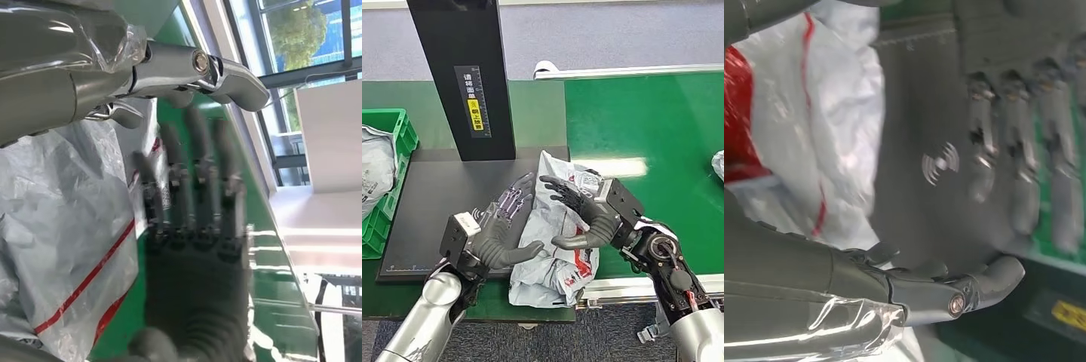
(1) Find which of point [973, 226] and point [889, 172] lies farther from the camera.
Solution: point [973, 226]
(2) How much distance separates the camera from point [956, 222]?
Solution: 41 cm
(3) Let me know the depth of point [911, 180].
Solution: 35 cm
